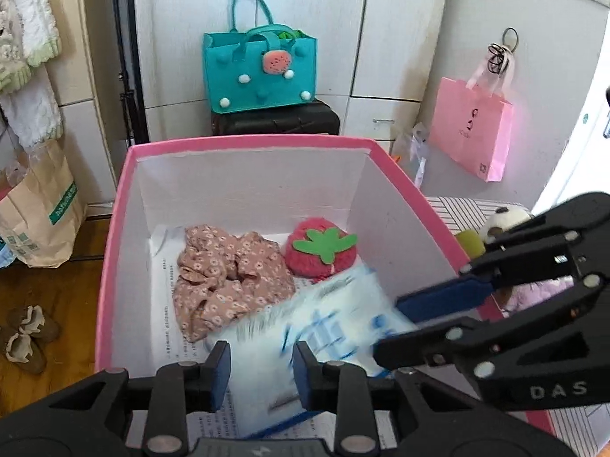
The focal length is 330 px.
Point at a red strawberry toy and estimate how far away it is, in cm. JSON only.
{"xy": [317, 249], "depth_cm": 27.3}
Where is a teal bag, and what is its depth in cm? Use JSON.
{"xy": [261, 68], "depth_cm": 72.3}
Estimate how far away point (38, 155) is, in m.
0.795
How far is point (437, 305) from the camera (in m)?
0.163
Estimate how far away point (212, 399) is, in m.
0.108
